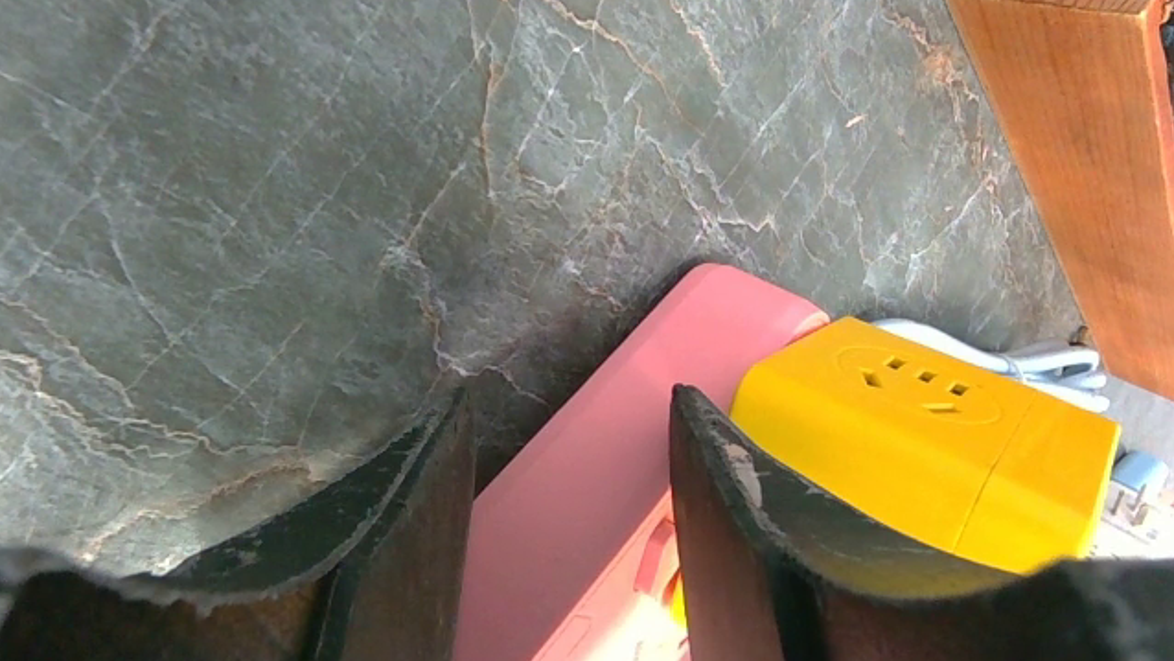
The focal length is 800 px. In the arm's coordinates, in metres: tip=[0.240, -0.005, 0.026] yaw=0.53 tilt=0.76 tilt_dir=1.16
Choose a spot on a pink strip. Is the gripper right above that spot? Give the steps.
Pink strip: at (597, 488)
Going straight down, the gripper lands at: (509, 362)
Gap right in the picture ≈ -0.002 m
Gap up in the picture ≈ -0.013 m
Picture right, in the arm's axes = (cos(yaw), sin(yaw)) = (cos(0.53), sin(0.53)) = (0.863, 0.506)
Picture up, in the arm's axes = (-sin(yaw), cos(yaw)) = (-0.506, 0.863)
Move = gap right * picture right + gap up * picture up = -0.002 * (0.863, 0.506) + (-0.013) * (-0.506, 0.863) = (0.005, -0.012) m
Goal = tip + move = (0.240, -0.005) + (0.005, -0.012) = (0.245, -0.017) m
Distance to move = sqrt(0.005^2 + (-0.012)^2) = 0.013 m
Lined up (within 0.02 m)? 0.013 < 0.02, so yes
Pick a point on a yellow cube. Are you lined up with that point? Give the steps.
Yellow cube: at (928, 442)
Going straight down, the gripper lands at: (509, 362)
Gap right in the picture ≈ 0.042 m
Gap up in the picture ≈ 0.000 m
Picture right, in the arm's axes = (cos(yaw), sin(yaw)) = (cos(0.53), sin(0.53)) = (0.863, 0.506)
Picture up, in the arm's axes = (-sin(yaw), cos(yaw)) = (-0.506, 0.863)
Move = gap right * picture right + gap up * picture up = 0.042 * (0.863, 0.506) + 0.000 * (-0.506, 0.863) = (0.036, 0.021) m
Goal = tip + move = (0.240, -0.005) + (0.036, 0.021) = (0.276, 0.016) m
Distance to move = sqrt(0.036^2 + 0.021^2) = 0.042 m
Lined up (within 0.02 m)? 0.042 >= 0.02, so no
